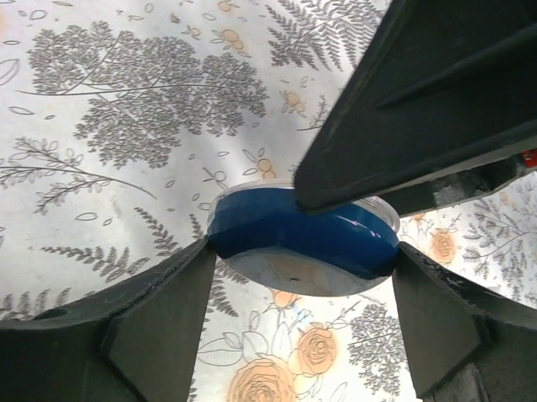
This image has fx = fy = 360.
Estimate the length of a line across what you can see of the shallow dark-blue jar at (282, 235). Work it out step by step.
True span ≈ 6.7 cm
Edges: (209, 223), (396, 255)
Span in pixels = √((396 − 209)² + (255 − 223)²) = 190 px
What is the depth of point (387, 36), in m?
0.101
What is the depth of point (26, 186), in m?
0.165
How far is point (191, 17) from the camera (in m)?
0.237
